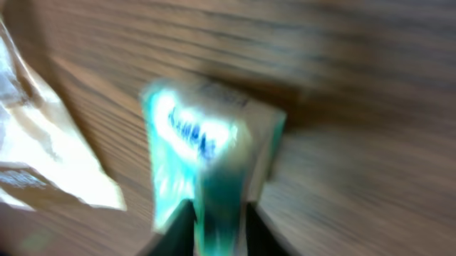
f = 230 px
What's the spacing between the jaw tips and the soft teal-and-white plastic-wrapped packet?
Close to 0.035 meters.

